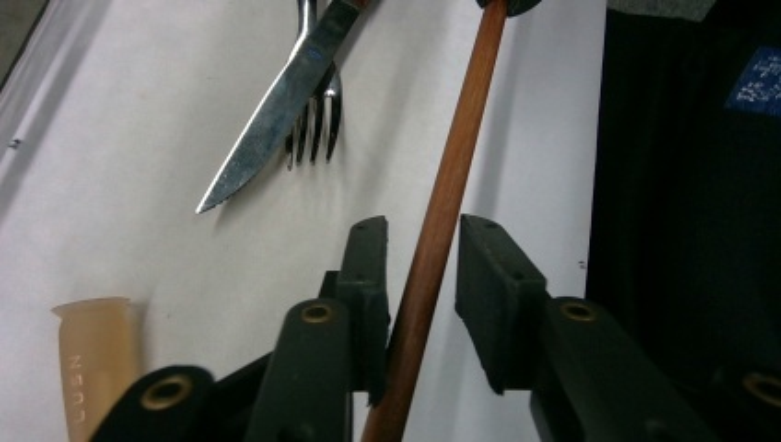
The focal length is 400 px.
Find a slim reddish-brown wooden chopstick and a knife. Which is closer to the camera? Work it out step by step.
Slim reddish-brown wooden chopstick: pixel (385, 420), depth ≈ 7.5 cm
Knife: pixel (288, 94), depth ≈ 15.6 cm
Depths: 7.5 < 15.6
Closer: slim reddish-brown wooden chopstick
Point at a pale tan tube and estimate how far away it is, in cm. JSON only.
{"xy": [98, 330], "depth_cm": 12.6}
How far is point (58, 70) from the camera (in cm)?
16.8
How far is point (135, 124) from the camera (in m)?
0.162
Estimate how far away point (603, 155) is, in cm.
21.1
